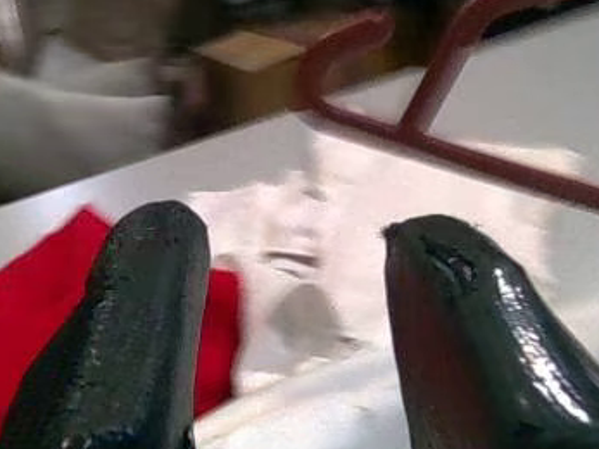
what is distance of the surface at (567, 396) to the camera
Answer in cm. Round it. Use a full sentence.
The surface at (567, 396) lies at roughly 6 cm from the camera.
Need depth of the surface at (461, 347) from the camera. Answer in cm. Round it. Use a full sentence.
The estimated depth of the surface at (461, 347) from the camera is 7 cm.
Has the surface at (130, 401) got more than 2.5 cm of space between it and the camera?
yep
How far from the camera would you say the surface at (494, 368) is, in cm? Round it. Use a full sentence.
The surface at (494, 368) sits 7 cm from the camera.
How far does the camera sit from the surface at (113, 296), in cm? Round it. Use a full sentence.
From the viewpoint of this photo, the surface at (113, 296) is 7 cm away.
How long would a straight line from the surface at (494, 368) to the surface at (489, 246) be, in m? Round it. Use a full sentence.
The surface at (494, 368) and the surface at (489, 246) are 0.02 m apart.
